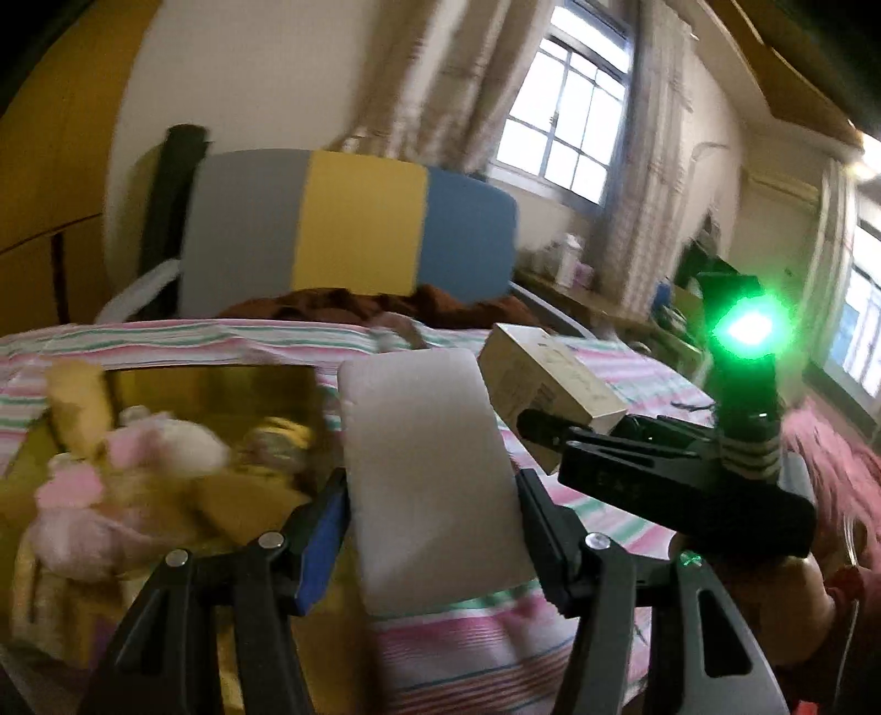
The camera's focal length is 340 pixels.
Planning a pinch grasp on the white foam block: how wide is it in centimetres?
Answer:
5.6 cm
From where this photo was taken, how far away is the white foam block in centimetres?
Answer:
10.7 cm
